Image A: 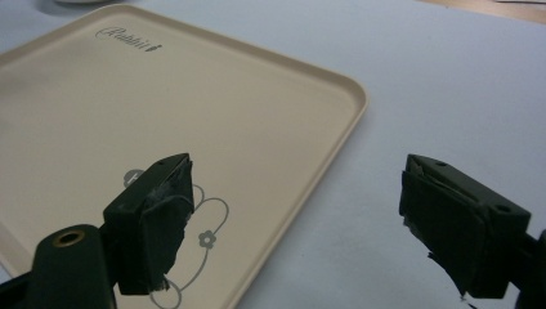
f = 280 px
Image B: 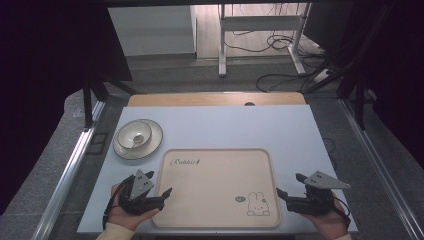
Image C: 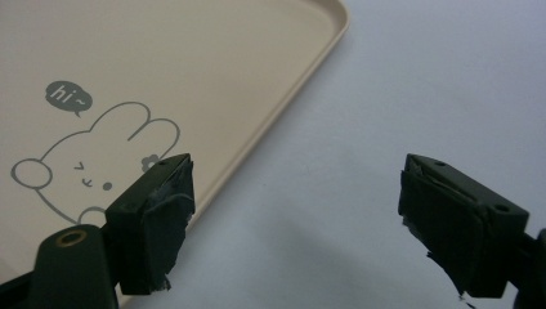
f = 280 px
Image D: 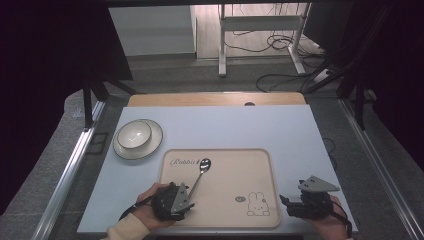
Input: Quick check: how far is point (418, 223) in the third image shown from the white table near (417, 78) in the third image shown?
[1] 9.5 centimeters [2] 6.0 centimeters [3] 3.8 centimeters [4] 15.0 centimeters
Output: 4
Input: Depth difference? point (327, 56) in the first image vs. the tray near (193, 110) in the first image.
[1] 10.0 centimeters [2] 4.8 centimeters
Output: 2
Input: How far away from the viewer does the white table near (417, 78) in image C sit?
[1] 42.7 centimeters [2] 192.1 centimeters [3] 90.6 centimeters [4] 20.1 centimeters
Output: 4
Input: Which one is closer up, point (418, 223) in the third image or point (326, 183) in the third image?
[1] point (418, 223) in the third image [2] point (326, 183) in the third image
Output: 1
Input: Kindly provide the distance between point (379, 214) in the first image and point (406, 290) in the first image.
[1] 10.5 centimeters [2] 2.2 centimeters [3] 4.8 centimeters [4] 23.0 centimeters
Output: 3
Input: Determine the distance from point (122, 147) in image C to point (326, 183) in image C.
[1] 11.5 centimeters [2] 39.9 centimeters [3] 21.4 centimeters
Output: 1
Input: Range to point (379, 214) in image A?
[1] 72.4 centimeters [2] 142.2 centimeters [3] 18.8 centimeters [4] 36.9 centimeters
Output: 3
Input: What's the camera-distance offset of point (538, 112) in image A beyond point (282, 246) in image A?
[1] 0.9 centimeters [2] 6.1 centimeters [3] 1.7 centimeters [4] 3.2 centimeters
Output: 2
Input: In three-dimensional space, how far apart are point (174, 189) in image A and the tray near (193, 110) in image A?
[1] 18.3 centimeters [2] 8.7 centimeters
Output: 1
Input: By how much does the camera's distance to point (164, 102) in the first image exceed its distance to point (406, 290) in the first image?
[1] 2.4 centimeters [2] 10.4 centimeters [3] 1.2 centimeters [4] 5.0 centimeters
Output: 2
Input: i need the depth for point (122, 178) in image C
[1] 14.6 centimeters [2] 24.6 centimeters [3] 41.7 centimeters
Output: 1
